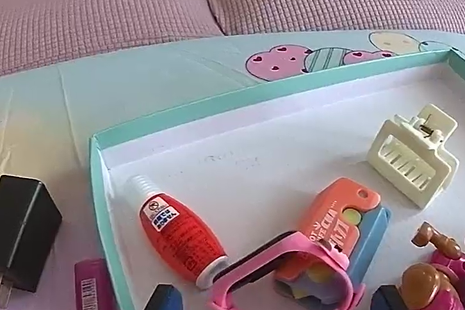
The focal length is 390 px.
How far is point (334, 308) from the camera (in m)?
0.188
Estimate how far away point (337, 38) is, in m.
0.350
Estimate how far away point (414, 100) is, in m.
0.290
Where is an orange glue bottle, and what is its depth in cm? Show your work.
Position in the image: (180, 233)
Endpoints: (153, 249), (192, 211)
Span in pixels = sqrt((192 - 153)^2 + (249 - 211)^2) = 54 px
Actual span: about 2.8 cm
Distance from the camera = focal length * actual span / span in pixels = 390 * 2.8 / 54 = 20.2 cm
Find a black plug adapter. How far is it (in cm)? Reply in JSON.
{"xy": [16, 236], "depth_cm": 16.3}
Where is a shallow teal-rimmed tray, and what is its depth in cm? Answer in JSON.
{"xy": [250, 121], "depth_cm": 25.9}
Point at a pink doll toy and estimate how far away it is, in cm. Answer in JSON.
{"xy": [436, 297], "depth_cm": 15.6}
